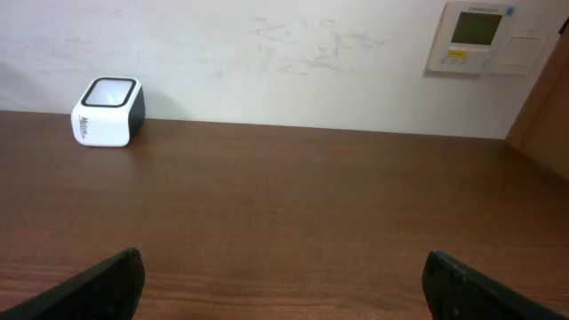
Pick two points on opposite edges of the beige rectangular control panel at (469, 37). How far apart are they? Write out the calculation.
True span ≈ 14.0 cm
Edges: (436, 35), (505, 40)
Apparent span = √((505 − 436)² + (40 − 35)²) = 69 px
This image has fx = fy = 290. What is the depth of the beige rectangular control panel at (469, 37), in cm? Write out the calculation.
Depth = focal length × true span / apparent span = 290 × 14.0 / 69 = 58.8 cm
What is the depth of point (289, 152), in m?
0.527
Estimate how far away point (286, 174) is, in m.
0.462
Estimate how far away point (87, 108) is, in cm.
47.2
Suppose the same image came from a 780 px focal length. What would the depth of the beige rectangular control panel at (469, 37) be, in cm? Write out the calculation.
Depth = focal length × true span / apparent span = 780 × 14.0 / 69 = 158.3 cm
